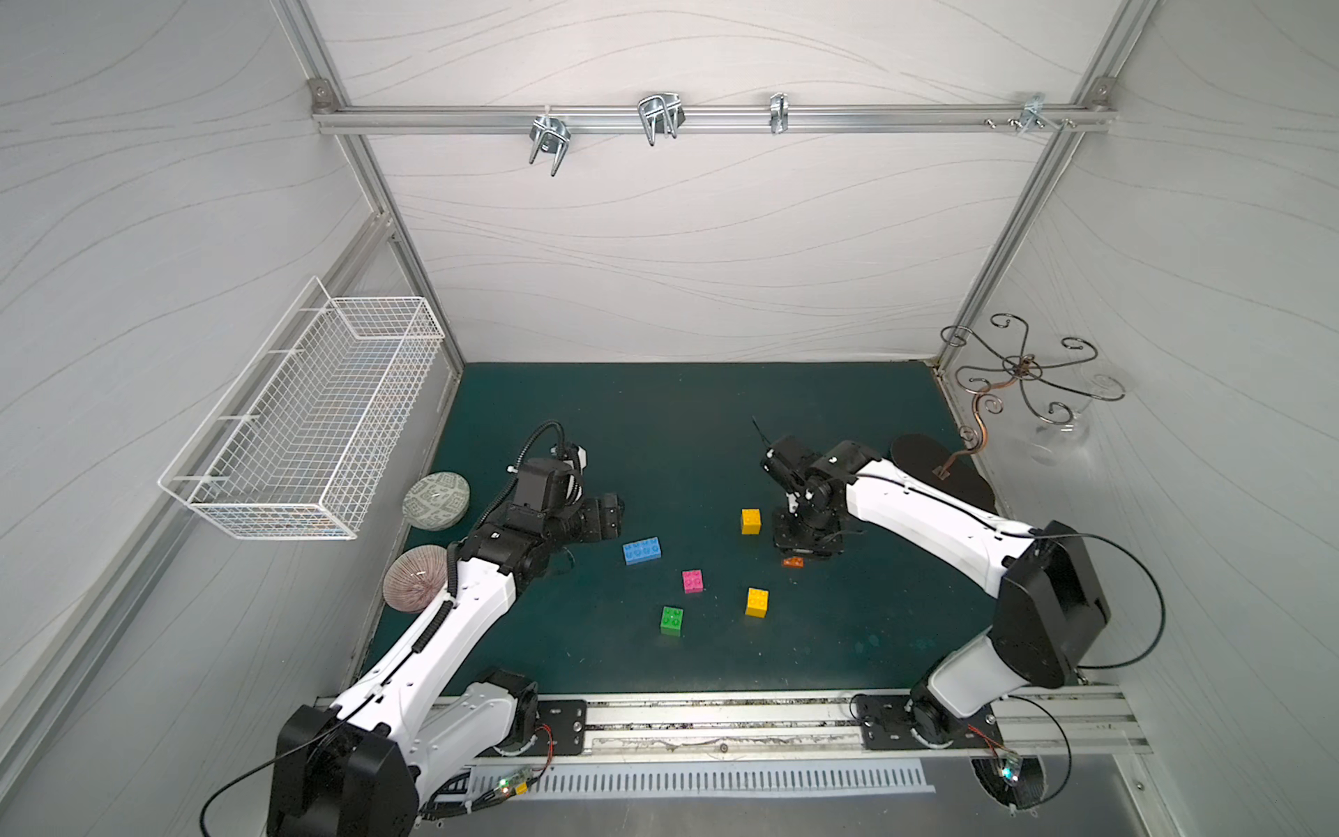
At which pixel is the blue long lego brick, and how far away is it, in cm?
(637, 552), 91.6 cm
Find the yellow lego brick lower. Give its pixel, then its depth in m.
(757, 600), 0.835 m
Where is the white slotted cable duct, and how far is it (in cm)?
(478, 781), 71.0 cm
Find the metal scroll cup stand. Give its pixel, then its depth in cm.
(992, 380), 81.6 cm
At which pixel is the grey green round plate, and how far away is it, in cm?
(434, 501), 97.7 cm
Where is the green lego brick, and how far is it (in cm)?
(672, 618), 81.8 cm
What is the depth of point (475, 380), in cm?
121.3
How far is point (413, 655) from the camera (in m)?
0.453
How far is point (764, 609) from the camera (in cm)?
83.4
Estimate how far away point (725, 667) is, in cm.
80.7
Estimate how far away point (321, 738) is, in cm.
41.7
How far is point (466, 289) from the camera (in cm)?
110.4
